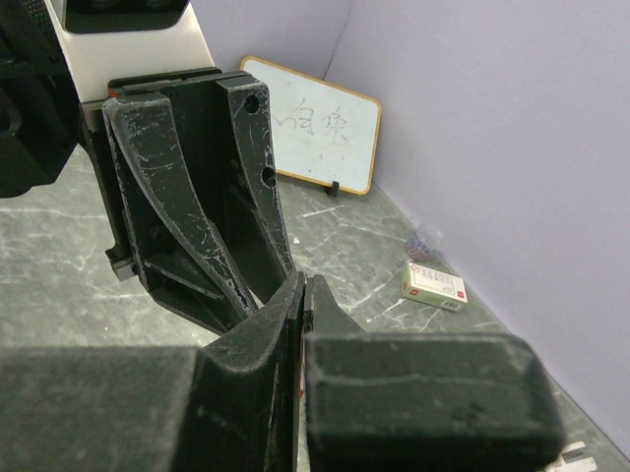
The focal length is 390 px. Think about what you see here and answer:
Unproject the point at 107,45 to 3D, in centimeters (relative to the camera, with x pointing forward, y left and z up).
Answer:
(15.0, 8.4, 7.4)

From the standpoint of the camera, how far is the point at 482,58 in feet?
2.137

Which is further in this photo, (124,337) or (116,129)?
(124,337)

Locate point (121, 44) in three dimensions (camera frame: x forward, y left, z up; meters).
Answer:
(0.152, 0.080, 0.075)

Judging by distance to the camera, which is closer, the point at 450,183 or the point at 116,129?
the point at 116,129

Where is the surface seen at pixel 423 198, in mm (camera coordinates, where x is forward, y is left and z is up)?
(811, -212, 74)

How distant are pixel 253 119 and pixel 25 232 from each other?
0.487 meters

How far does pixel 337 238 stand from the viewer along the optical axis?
0.709 m

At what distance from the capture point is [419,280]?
66.6cm

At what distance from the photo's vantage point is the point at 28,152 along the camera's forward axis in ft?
0.684

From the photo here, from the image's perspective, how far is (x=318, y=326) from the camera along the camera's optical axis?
8.9 centimetres

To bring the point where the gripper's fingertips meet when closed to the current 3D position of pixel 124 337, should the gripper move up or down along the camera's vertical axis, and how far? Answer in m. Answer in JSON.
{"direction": "down", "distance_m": 0.108}

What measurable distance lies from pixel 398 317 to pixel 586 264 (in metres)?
0.312

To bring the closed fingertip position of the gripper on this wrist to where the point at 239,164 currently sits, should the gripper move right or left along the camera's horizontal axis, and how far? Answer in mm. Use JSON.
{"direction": "left", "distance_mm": 34}

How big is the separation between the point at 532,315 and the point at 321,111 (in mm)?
555

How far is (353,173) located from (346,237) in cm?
14.4

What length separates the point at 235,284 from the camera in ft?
0.537

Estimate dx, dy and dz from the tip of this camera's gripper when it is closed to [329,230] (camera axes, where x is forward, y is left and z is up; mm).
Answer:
(566, -16, 22)

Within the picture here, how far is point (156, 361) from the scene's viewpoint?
0.033 m

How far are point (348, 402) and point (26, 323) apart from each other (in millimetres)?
530

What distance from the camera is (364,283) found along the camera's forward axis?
66.2 centimetres

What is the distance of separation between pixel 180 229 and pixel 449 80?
0.682 metres

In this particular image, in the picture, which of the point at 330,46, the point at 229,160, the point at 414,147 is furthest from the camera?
the point at 330,46

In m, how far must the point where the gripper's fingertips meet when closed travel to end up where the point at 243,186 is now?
0.056

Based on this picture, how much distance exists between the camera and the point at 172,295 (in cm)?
19.4

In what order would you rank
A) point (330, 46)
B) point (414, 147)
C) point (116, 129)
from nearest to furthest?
1. point (116, 129)
2. point (414, 147)
3. point (330, 46)

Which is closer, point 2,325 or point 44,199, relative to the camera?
point 2,325
